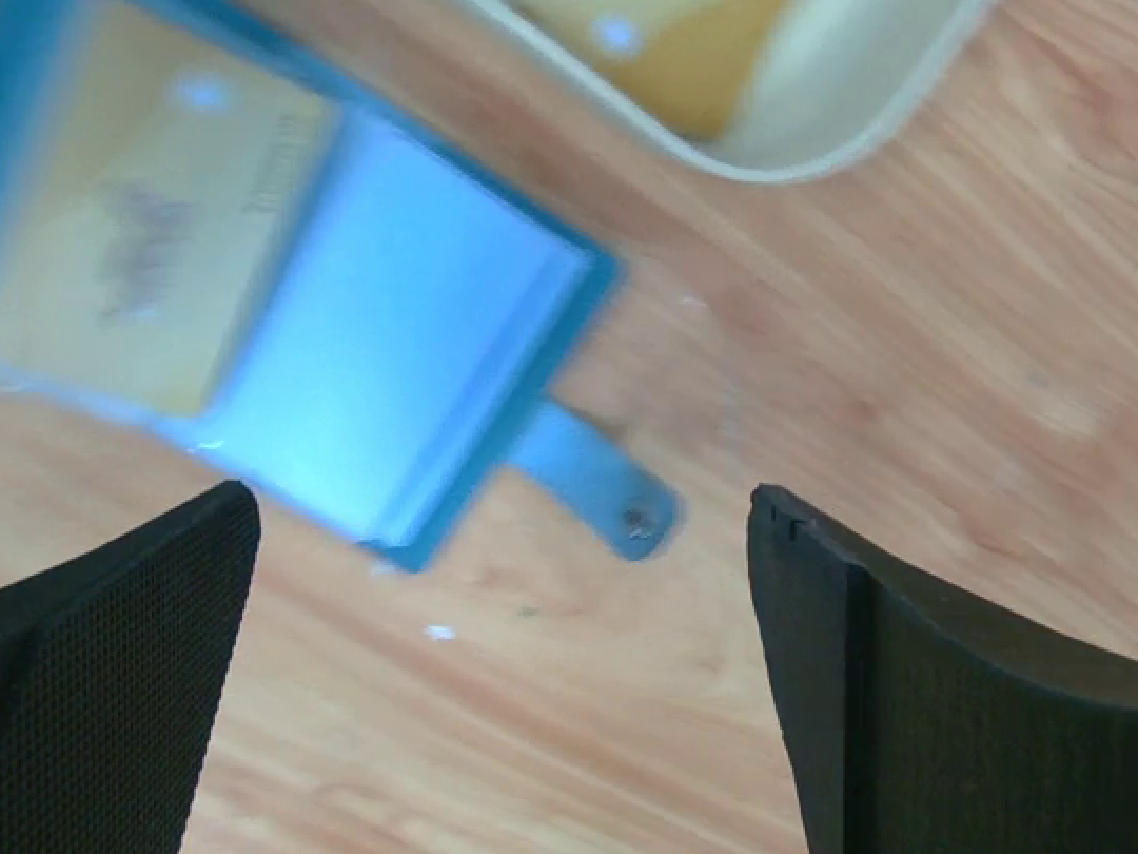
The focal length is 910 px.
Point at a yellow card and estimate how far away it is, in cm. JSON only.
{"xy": [182, 140], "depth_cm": 20.0}
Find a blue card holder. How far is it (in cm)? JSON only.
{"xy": [437, 298], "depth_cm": 22.7}
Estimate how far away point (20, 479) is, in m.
0.237
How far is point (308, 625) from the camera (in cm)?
25.9
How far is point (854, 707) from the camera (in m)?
0.099
